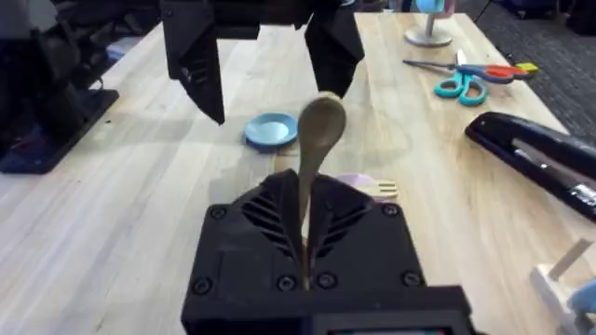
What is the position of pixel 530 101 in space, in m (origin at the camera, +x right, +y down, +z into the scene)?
(0.363, -0.097, 0.541)

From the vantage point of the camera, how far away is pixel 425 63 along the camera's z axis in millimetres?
634

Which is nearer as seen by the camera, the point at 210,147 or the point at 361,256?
the point at 361,256

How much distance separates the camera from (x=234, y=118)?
0.523 meters

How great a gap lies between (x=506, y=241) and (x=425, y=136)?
18.3 centimetres

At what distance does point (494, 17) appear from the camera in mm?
3246

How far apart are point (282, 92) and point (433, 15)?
0.369 meters

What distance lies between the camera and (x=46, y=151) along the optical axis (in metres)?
0.450

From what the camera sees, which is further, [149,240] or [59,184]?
[59,184]

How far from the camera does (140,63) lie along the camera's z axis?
67.6 centimetres

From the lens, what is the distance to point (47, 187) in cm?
41.5

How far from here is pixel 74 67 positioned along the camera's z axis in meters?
0.462

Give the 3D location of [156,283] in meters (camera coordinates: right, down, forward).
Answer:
(-0.135, 0.112, 0.317)

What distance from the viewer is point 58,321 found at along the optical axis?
0.292m

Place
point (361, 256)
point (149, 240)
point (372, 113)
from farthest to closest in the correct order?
point (372, 113)
point (149, 240)
point (361, 256)

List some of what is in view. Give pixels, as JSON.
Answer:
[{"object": "small pale wooden spoon", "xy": [317, 140]}]

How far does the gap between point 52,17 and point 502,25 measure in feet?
11.704

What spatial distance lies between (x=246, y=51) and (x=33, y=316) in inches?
22.44
